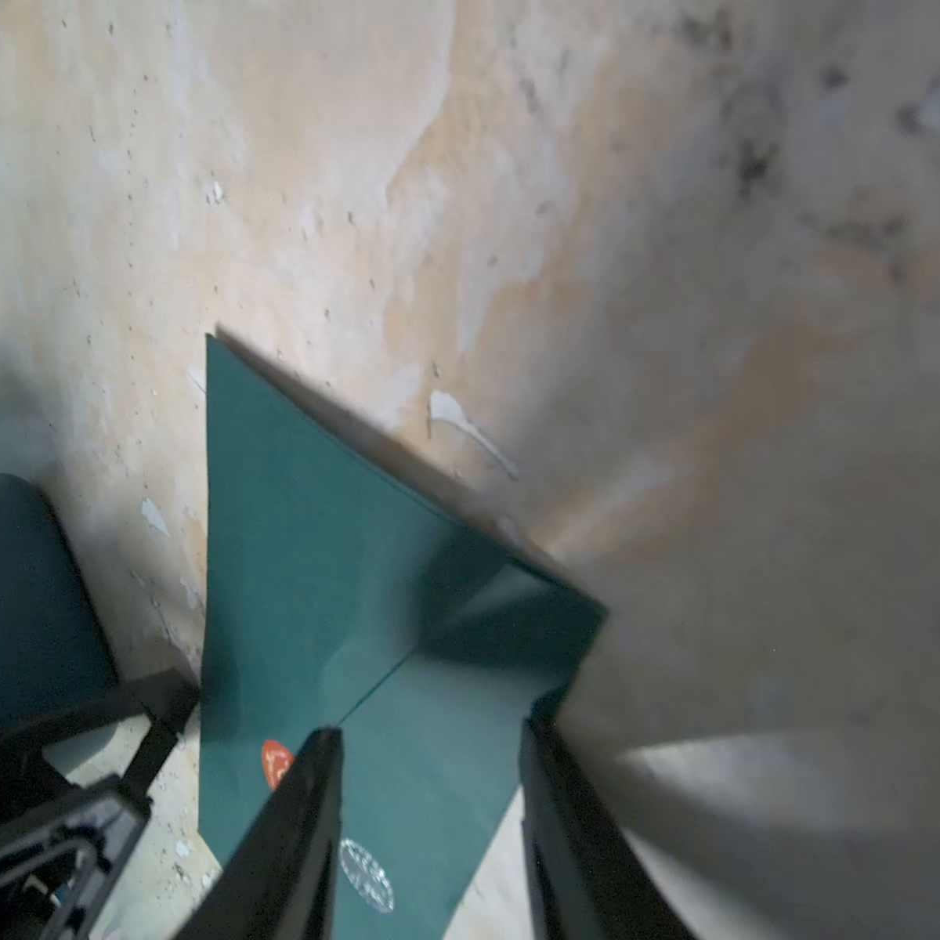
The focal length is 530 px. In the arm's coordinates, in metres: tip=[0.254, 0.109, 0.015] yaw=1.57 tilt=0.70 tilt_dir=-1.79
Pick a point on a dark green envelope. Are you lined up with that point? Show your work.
Dark green envelope: pixel (380, 624)
Going straight down, the gripper lands at: (452, 721)
Error right in the image ≈ -0.018 m
Error up in the image ≈ 0.013 m
Image right, in the arm's axes = (cos(yaw), sin(yaw)) = (cos(1.57), sin(1.57)) = (0.001, 1.000)
Image up, in the arm's axes = (-sin(yaw), cos(yaw)) = (-1.000, 0.001)
Move = error right × image right + error up × image up = -0.018 × (0.001, 1.000) + 0.013 × (-1.000, 0.001) = (-0.013, -0.018) m
New position = tip + move = (0.254, 0.109) + (-0.013, -0.018) = (0.241, 0.091) m
Distance to move = √((-0.013)² + (-0.018)²) = 0.022 m
Lined up (within 0.02 m)? 0.022 ≥ 0.02, so no
